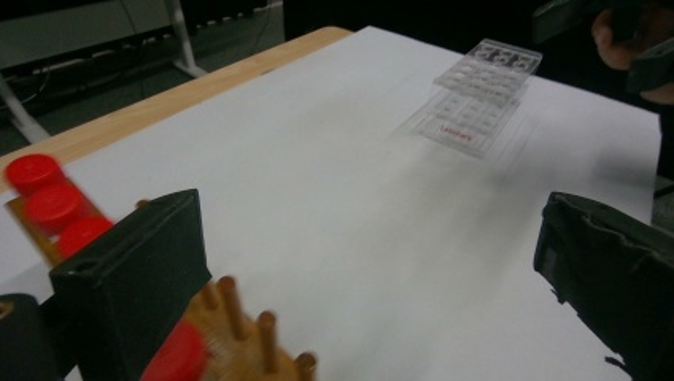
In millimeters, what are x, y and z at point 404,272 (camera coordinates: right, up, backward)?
(55, -66, -281)

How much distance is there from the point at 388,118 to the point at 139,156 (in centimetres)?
29.6

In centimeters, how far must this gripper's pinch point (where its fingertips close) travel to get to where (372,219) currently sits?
20.9

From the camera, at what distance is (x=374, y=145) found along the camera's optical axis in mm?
405

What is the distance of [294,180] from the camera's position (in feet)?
1.164

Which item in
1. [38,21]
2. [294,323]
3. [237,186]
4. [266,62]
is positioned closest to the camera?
[294,323]

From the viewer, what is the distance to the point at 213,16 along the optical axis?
224.5cm

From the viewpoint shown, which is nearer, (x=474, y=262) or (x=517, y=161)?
(x=474, y=262)

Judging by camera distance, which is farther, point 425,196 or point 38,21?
point 38,21

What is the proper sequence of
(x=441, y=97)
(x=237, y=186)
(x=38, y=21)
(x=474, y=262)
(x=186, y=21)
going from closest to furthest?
(x=474, y=262), (x=237, y=186), (x=441, y=97), (x=38, y=21), (x=186, y=21)

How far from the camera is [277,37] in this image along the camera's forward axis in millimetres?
2189

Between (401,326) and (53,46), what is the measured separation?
176.8cm

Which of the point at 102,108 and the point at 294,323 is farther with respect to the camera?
the point at 102,108

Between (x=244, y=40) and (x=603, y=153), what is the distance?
7.087 feet

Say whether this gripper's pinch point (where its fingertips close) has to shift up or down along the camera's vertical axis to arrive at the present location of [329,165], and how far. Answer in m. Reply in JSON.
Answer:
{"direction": "up", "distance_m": 0.035}

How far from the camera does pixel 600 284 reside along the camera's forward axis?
0.068 m

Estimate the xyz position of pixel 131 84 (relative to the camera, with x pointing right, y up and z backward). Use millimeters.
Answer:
(-1010, 523, -1683)

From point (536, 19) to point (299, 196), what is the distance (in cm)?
24.8

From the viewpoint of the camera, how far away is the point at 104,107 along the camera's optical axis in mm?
1536

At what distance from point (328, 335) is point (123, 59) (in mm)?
2184

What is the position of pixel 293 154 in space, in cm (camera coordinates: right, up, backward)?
(-4.9, 4.1, -38.5)

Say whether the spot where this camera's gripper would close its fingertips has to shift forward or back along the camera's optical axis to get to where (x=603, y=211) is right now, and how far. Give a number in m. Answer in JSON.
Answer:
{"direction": "back", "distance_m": 0.042}

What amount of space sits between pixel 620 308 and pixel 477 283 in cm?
22.5

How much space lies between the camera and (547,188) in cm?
36.1

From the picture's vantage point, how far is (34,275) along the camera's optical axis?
26.3 centimetres

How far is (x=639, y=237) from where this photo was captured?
62mm

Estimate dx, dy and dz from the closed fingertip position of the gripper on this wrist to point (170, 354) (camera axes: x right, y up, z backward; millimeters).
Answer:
(-80, -62, -32)
